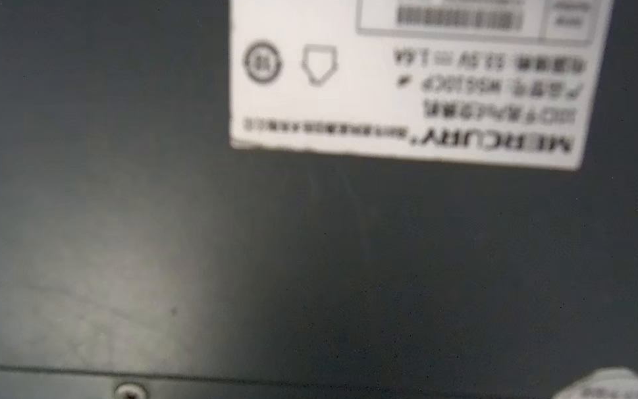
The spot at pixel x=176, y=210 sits 6 cm from the camera.
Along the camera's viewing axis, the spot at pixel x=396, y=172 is 6 cm out.
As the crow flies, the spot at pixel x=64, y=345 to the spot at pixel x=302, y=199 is 4 cm.
